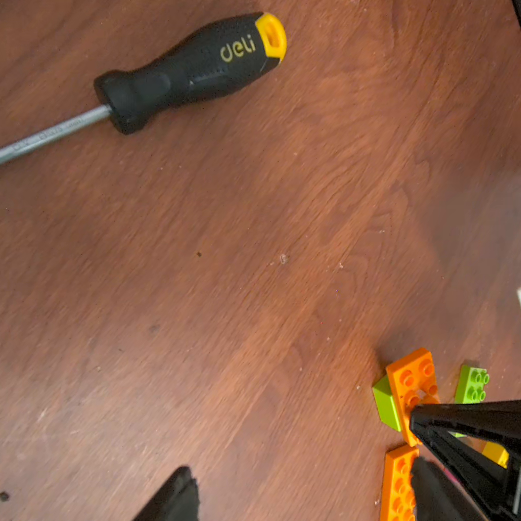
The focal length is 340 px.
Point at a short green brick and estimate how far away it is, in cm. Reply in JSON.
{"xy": [383, 390], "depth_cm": 25.6}
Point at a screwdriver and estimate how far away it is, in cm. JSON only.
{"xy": [236, 47], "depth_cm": 15.2}
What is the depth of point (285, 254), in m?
0.208
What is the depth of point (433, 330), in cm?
29.9
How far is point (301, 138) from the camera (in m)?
0.205
